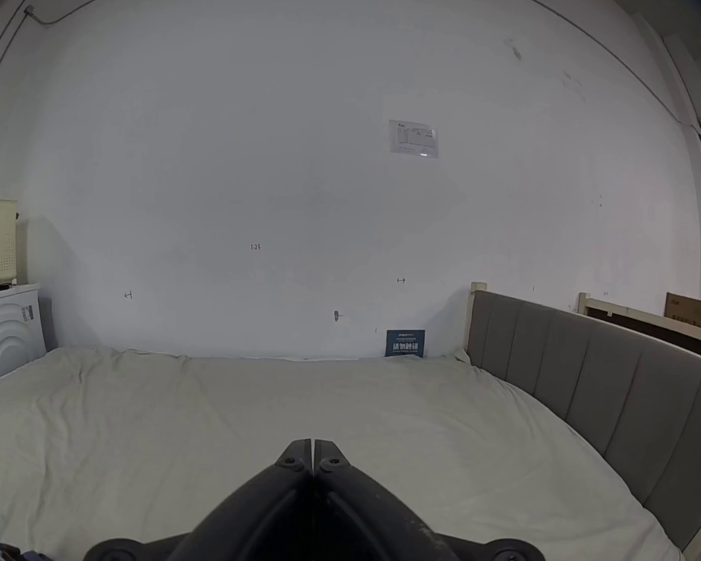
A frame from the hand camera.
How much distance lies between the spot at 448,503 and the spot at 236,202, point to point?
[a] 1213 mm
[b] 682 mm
[a]
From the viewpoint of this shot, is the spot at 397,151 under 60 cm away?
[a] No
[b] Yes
[a]
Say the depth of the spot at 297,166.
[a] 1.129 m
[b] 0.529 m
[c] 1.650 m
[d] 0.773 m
[a]
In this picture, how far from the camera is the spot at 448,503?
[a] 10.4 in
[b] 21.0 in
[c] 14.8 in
[c]
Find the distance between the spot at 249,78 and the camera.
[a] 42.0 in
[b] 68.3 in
[a]
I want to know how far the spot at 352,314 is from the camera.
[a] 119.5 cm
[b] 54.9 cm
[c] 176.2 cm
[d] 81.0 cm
[a]
